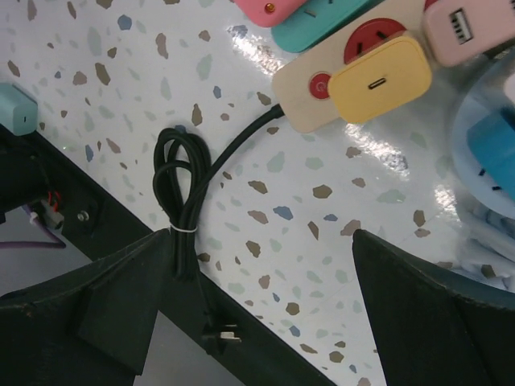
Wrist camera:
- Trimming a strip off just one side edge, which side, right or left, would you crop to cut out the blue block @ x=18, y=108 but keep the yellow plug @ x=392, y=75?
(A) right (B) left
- B
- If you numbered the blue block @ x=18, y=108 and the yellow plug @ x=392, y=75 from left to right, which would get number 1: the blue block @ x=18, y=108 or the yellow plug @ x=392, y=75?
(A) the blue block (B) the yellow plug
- A
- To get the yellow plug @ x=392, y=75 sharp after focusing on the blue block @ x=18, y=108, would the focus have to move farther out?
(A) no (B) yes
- A
